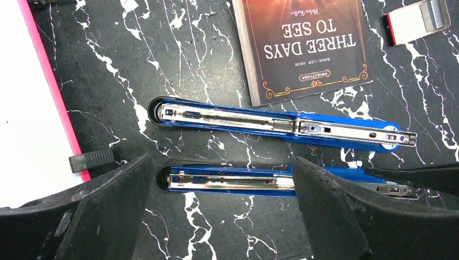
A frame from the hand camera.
remaining end effector advance to the book (centimeters) = 14.7
the book L/R of the jaws = right
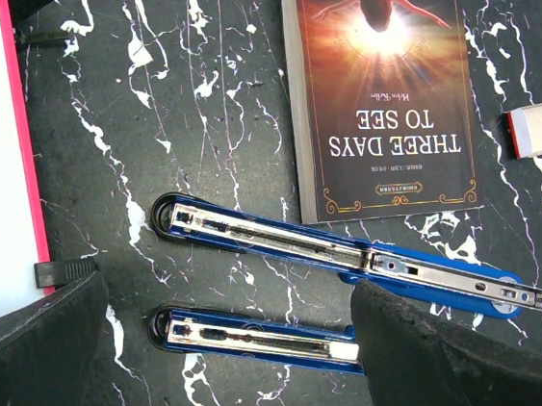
remaining end effector advance to the book at (x=374, y=50) (centimeters) = 20.6
the book at (x=374, y=50) L/R of the jaws = right
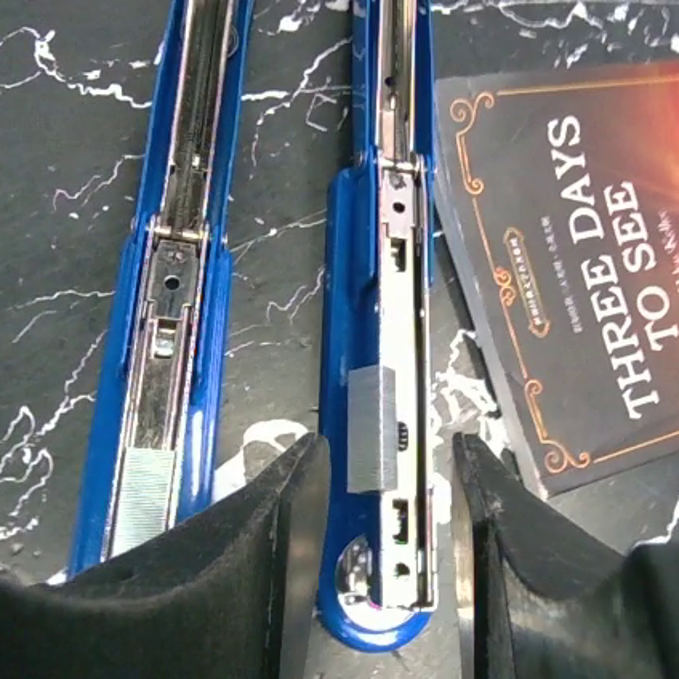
remaining end effector advance to the book (centimeters) = 12.9
the book L/R of the jaws = right
